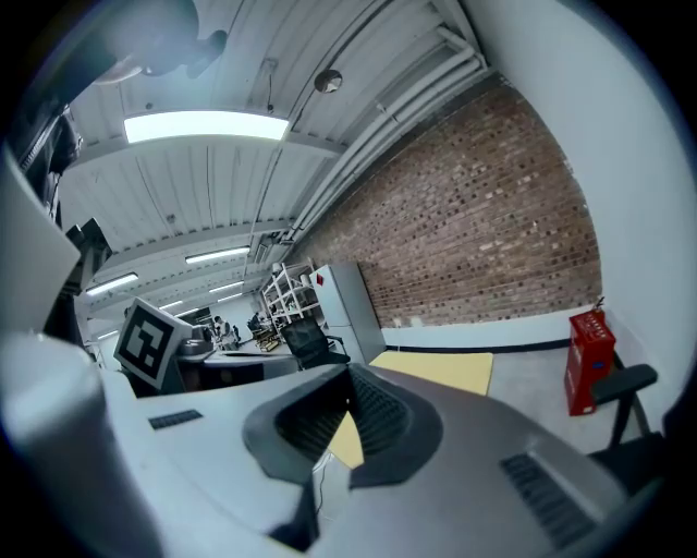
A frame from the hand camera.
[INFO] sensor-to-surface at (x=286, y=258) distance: 429 cm
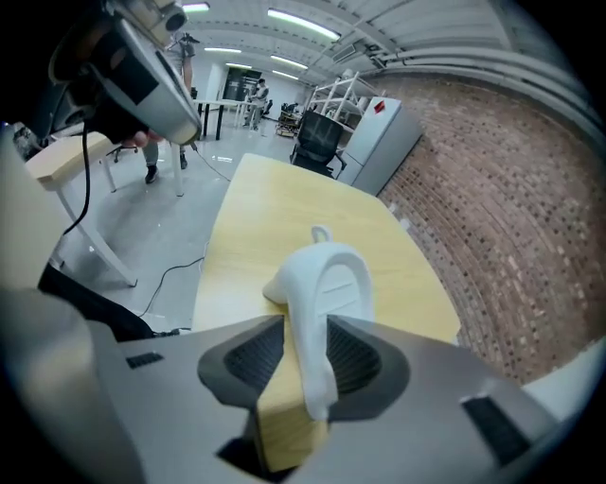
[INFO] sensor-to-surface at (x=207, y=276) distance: 13 cm
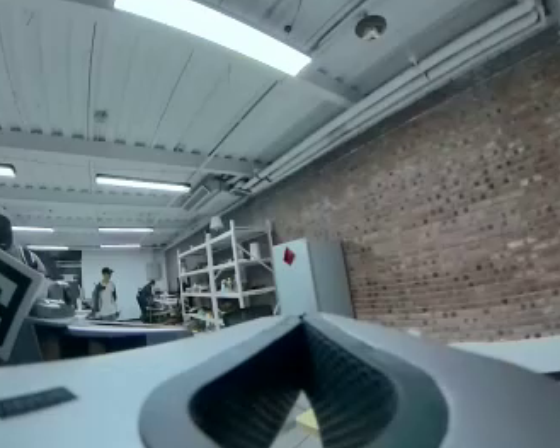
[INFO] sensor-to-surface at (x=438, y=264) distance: 188 cm
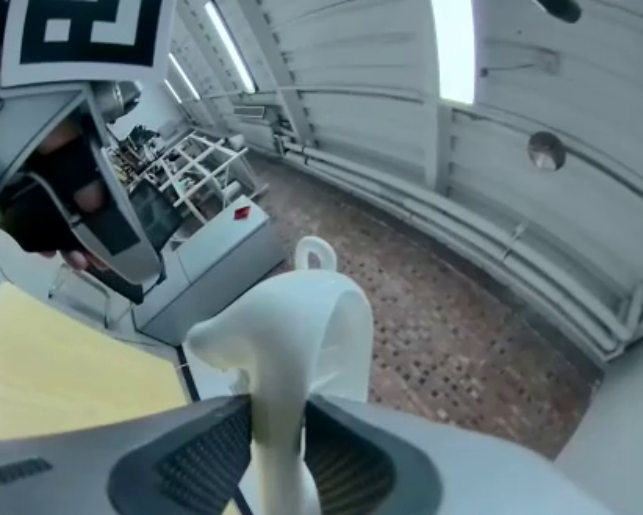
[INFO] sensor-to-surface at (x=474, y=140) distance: 146 cm
